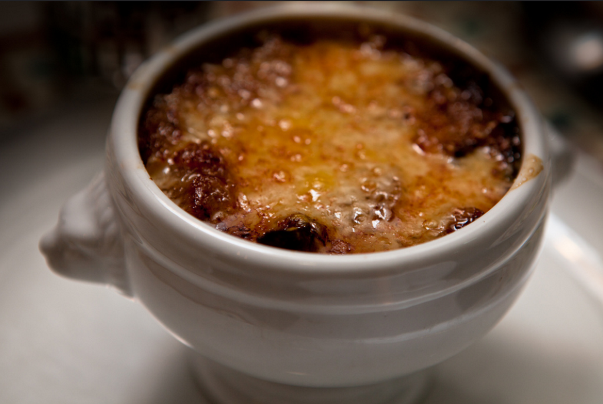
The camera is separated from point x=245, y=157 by 228 mm.
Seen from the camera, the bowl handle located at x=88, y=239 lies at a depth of 220 mm.
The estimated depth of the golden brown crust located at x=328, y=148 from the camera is 231 mm.
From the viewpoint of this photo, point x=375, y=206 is 216 mm away.
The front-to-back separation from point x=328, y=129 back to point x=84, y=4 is 84 mm.
